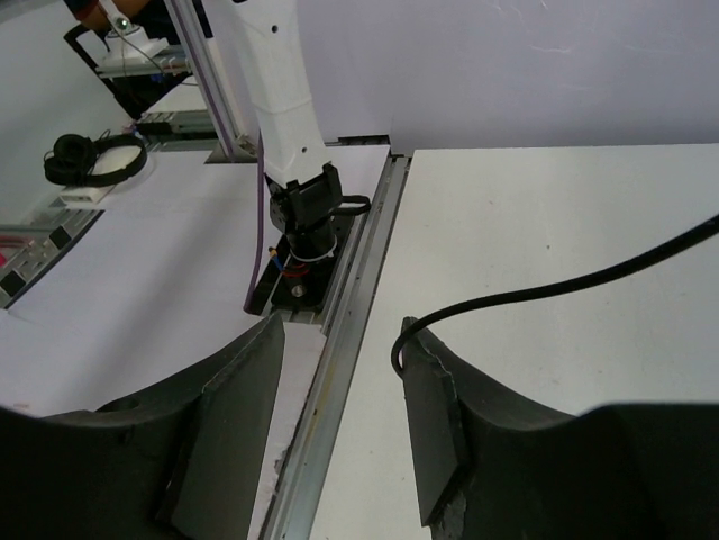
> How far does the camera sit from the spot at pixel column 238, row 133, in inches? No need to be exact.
34in
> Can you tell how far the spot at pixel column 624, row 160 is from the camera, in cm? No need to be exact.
67cm
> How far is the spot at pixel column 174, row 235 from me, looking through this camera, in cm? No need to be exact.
72cm
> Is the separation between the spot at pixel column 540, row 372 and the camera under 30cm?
nope
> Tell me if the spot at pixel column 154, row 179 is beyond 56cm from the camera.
yep
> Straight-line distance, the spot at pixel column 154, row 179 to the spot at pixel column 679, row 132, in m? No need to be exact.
0.94m
